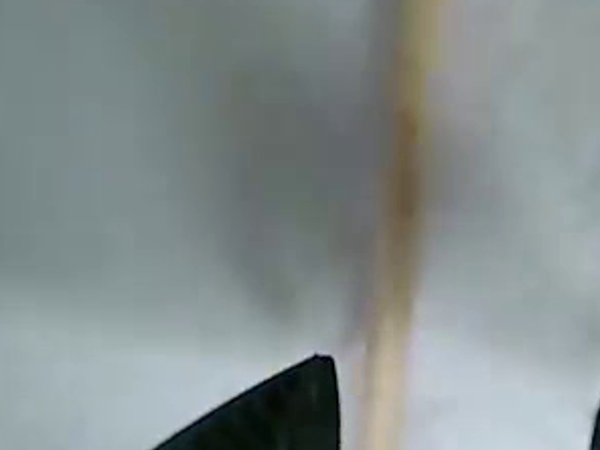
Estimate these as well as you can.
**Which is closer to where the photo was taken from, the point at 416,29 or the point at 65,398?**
The point at 416,29

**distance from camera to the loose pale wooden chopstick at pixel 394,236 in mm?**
About 135 millimetres

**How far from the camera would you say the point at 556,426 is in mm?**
About 144 millimetres

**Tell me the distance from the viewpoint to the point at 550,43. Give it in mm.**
About 123 millimetres

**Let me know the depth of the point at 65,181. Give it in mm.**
About 135 millimetres

